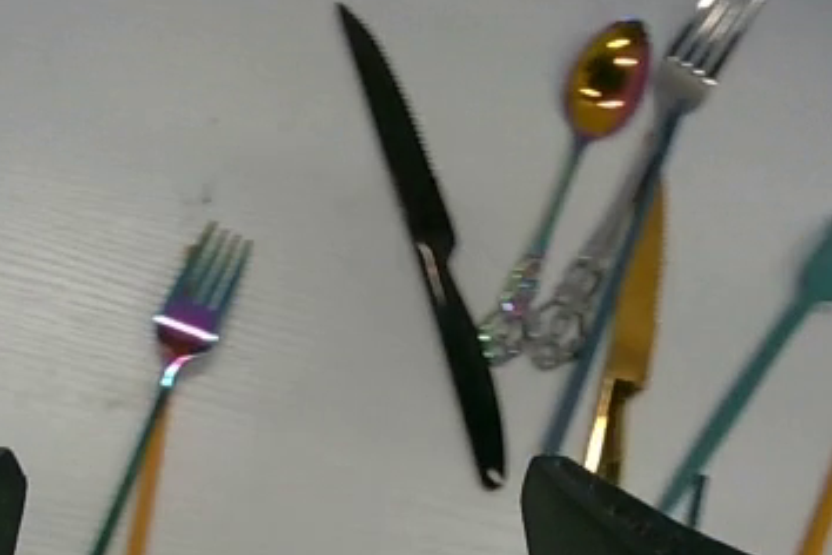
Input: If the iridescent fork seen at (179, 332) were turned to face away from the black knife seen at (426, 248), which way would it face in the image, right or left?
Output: left
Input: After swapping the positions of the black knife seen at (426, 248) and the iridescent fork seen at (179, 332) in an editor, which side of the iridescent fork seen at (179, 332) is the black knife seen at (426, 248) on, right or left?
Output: left
